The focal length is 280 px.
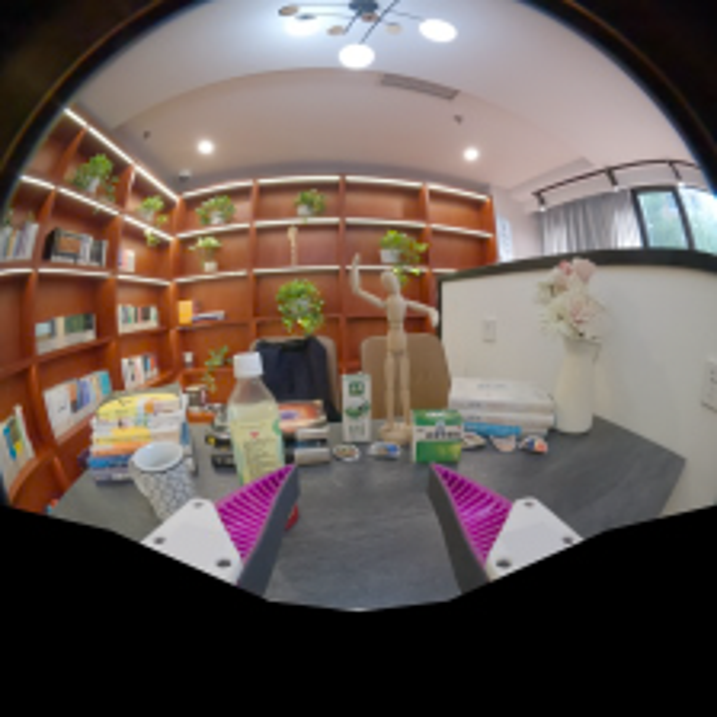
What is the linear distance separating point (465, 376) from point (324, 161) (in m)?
2.24

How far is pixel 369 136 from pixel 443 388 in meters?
2.02

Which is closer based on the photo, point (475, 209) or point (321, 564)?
point (321, 564)

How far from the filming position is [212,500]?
33.4cm

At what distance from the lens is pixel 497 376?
1024mm

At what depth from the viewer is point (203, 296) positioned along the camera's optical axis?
2319mm

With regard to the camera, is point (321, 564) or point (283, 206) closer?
point (321, 564)

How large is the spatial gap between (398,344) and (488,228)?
2739 millimetres

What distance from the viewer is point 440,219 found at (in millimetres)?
2555

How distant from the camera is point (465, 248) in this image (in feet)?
8.68

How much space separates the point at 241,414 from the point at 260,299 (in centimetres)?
235.2

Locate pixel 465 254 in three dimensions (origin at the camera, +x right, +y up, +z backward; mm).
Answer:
(1106, 1076, -2653)

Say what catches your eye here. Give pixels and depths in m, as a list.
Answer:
- bottle (254, 427): 0.272 m
- shelves (321, 241): 2.402 m
- cup (164, 481): 0.252 m
- table (353, 513): 0.335 m
- white vase (577, 392): 0.463 m

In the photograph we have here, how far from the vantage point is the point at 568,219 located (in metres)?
1.92

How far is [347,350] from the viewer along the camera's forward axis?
2.59 meters

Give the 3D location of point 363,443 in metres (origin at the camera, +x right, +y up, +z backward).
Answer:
(0.006, -0.174, -0.545)

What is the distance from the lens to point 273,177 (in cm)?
208.3
